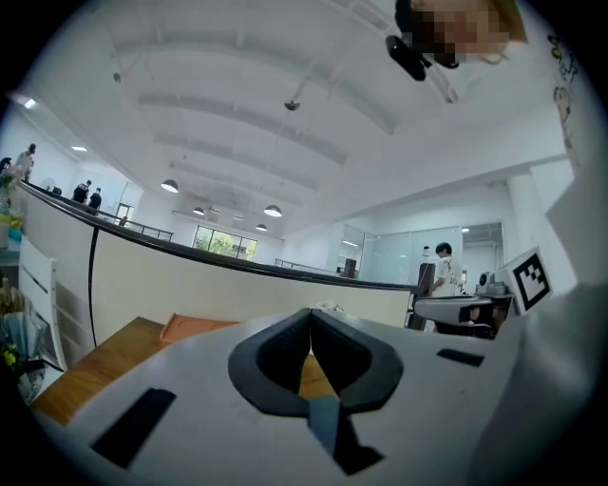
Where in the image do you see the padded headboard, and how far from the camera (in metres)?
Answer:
No padded headboard in view
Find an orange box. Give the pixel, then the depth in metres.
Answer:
(196, 327), 0.31 m
